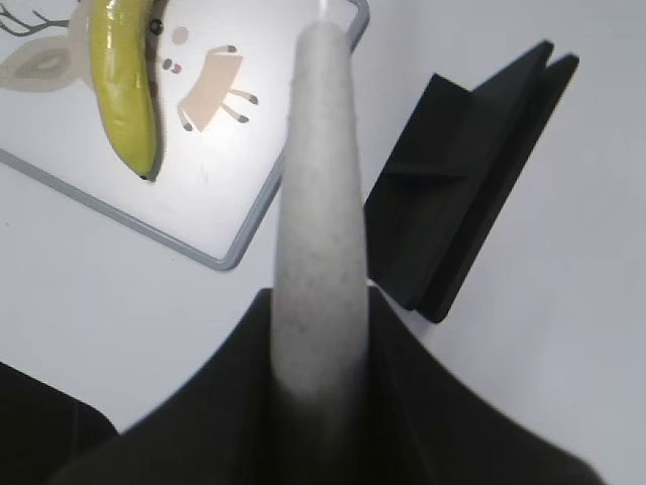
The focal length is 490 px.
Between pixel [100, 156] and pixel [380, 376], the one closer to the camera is pixel [380, 376].
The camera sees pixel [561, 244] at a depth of 36.4 centimeters.
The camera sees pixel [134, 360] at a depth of 36.1 centimeters.
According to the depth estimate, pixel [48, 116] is 34.9 centimeters from the camera.
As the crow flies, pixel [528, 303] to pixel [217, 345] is 23.0 centimeters.
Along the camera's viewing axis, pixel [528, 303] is 36.5 centimeters out.
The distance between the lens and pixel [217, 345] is 36.2 centimeters.
